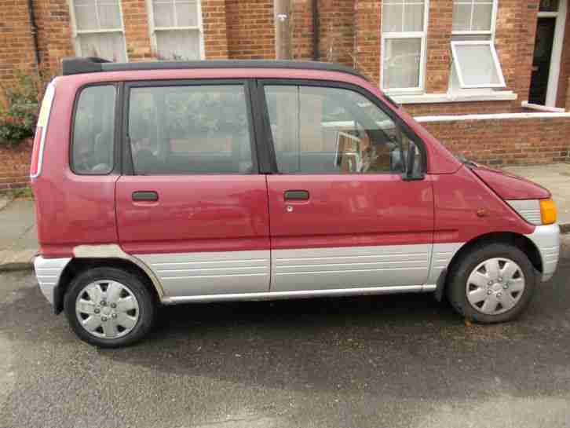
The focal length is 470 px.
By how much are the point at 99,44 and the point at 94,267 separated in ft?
18.8

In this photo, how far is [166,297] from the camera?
10.7 feet

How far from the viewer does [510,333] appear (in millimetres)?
3408

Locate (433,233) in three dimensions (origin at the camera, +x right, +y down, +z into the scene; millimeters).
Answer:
(1029, 136, 3258)

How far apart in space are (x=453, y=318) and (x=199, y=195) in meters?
2.17

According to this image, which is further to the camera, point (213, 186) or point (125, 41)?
point (125, 41)

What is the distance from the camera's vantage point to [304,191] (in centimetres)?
308

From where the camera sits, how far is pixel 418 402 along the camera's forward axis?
2707mm

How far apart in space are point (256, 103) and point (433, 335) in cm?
207

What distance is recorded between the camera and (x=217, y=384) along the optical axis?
9.58 ft

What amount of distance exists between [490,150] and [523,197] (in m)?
4.76

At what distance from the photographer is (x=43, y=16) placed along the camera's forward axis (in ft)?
24.5

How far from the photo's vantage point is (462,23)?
8.14 meters

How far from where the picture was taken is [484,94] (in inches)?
323

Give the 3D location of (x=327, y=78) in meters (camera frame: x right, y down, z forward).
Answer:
(0.28, -0.90, 3.14)

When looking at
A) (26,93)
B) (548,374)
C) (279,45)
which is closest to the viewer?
(548,374)

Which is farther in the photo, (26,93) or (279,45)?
(26,93)

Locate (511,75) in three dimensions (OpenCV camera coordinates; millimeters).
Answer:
(3997, -2438, 8312)

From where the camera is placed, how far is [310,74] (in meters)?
3.15

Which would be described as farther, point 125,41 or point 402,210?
point 125,41

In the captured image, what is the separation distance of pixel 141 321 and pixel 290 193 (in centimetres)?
138

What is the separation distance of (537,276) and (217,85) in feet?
8.99

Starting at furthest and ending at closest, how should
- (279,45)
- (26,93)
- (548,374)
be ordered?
(26,93)
(279,45)
(548,374)
